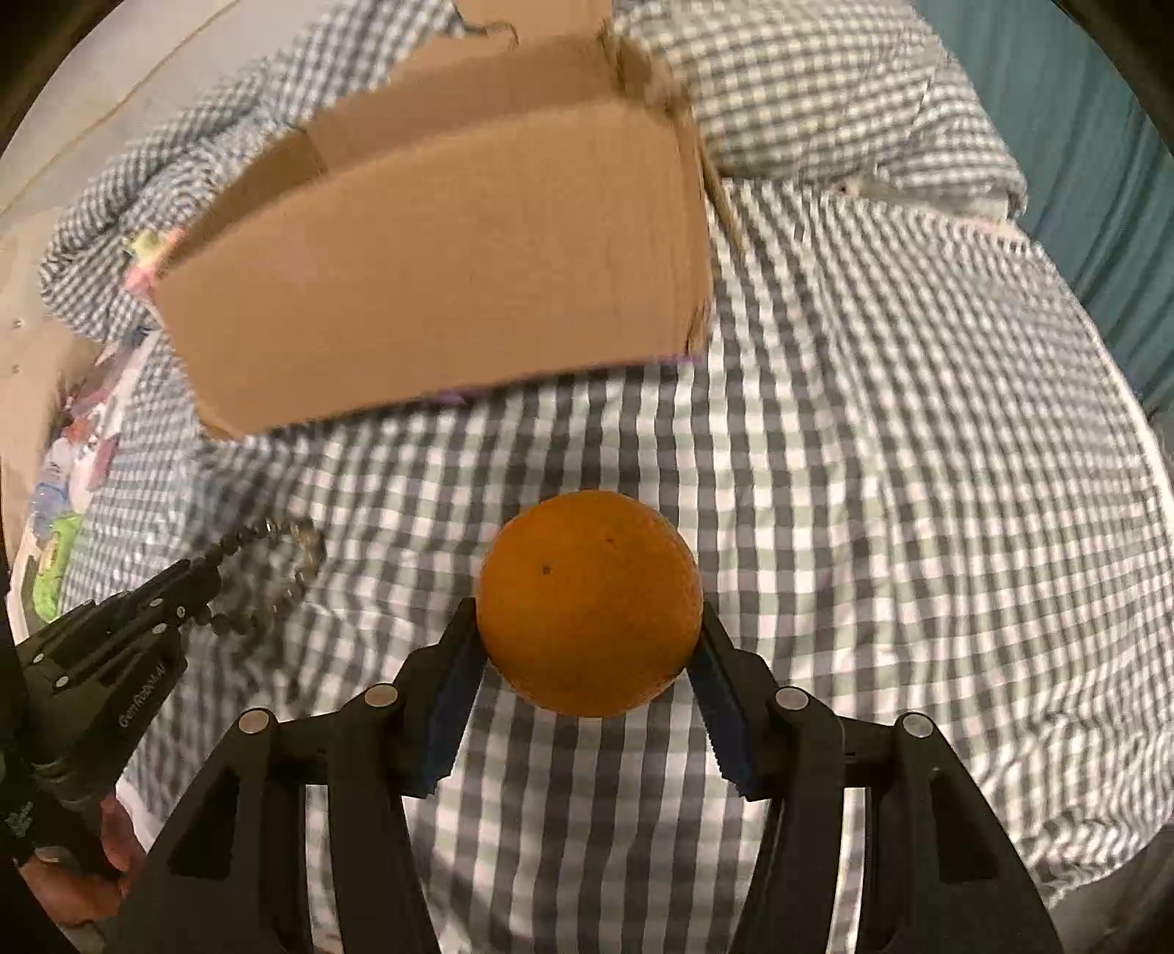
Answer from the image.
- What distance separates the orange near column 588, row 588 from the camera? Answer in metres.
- about 0.093 metres
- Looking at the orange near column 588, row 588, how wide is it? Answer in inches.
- about 2.1 inches
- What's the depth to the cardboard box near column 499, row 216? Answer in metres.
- about 0.156 metres
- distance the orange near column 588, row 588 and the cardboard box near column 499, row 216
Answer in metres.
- about 0.148 metres
